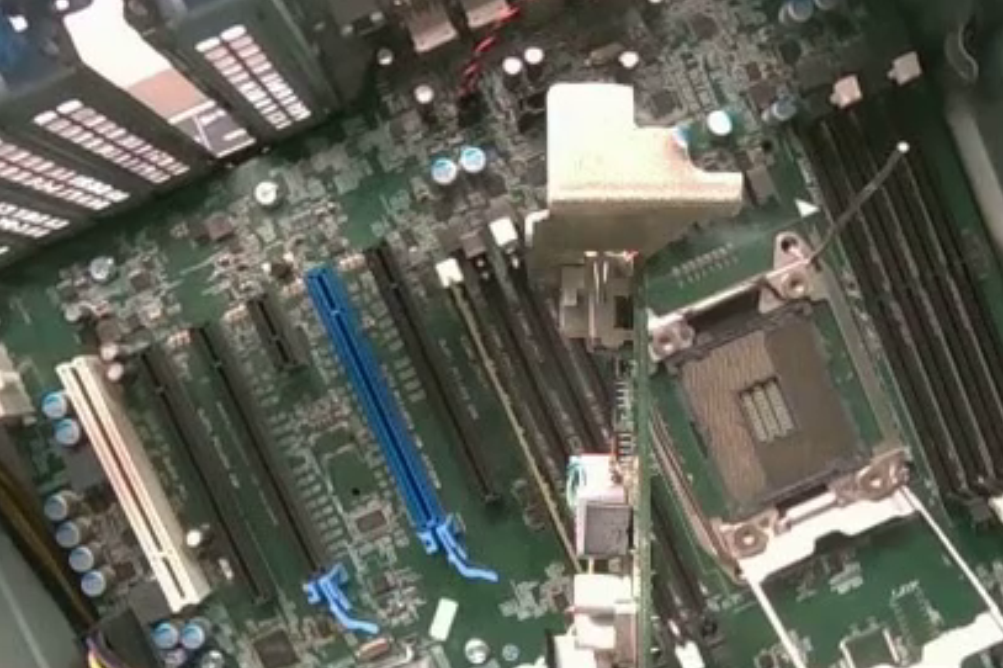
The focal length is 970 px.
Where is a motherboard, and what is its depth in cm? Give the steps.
Position in the image: (373, 400)
Opposite edges: (153, 649), (988, 241)
Apparent size = sqrt((988 - 153)**2 + (649 - 241)**2) = 929 px
Real size ~ 30.7 cm
Distance = focal length * real size / apparent size = 970 * 30.7 / 929 = 32.1 cm
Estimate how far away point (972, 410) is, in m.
0.324
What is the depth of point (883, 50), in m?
0.315
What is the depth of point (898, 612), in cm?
33.2
